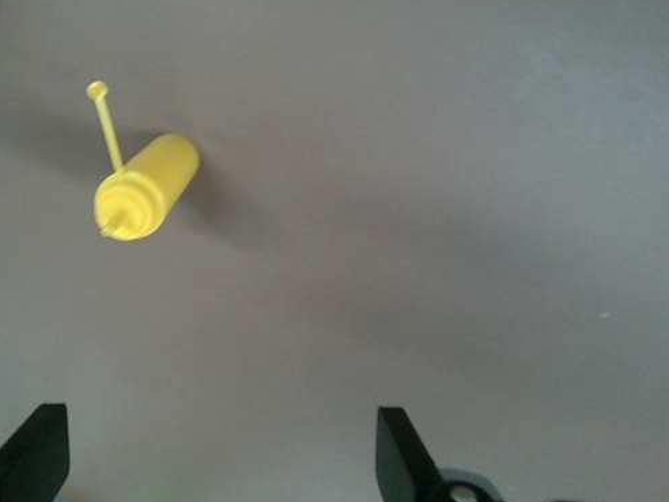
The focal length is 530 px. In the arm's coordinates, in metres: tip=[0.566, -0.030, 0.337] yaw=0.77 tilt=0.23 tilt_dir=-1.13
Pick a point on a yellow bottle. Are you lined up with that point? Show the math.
Yellow bottle: at (143, 187)
Going straight down, the gripper lands at: (274, 169)
Error right in the picture ≈ -0.080 m
Error up in the picture ≈ 0.021 m, ignoring height (the point only appears below the landing spot because of the viewpoint)
Picture right, in the arm's axes = (cos(yaw), sin(yaw)) = (cos(0.77), sin(0.77)) = (0.718, 0.696)
Picture up, in the arm's axes = (-sin(yaw), cos(yaw)) = (-0.696, 0.718)
Move = error right × picture right + error up × picture up = -0.080 × (0.718, 0.696) + 0.021 × (-0.696, 0.718) = (-0.072, -0.041) m
New position = tip + move = (0.566, -0.030) + (-0.072, -0.041) = (0.494, -0.071) m
Length of the move = √((-0.072)² + (-0.041)²) = 0.083 m
Lined up (within 0.02 m)? 0.083 ≥ 0.02, so no
